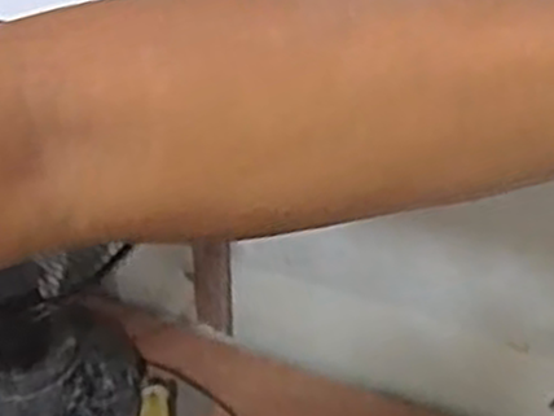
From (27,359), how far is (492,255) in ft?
1.718

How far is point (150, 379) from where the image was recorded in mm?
1148

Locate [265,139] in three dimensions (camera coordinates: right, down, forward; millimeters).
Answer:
(-3, -20, 297)

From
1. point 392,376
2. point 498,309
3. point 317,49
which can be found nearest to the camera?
point 317,49

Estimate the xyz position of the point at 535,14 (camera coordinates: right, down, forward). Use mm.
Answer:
(73, -55, 292)

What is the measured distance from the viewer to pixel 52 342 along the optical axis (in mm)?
1160

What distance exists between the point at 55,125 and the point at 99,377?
0.899 metres

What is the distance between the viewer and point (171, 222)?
0.317 m

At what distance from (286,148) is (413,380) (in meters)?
0.892

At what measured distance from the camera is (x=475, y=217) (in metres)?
0.965

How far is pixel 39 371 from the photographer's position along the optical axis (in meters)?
1.141

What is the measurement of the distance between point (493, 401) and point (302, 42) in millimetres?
901

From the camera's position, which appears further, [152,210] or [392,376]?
[392,376]

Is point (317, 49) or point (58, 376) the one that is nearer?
point (317, 49)

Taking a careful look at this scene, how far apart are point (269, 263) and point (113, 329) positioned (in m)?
0.250

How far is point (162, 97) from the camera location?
0.293 meters

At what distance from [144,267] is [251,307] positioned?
16.2 cm

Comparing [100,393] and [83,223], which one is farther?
[100,393]

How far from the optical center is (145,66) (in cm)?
29.1

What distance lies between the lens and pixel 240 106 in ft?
0.962

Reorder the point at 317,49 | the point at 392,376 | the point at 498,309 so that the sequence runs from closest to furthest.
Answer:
the point at 317,49
the point at 498,309
the point at 392,376

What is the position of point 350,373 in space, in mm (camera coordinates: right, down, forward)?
(83, 190, 1174)

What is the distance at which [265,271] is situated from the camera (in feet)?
3.631
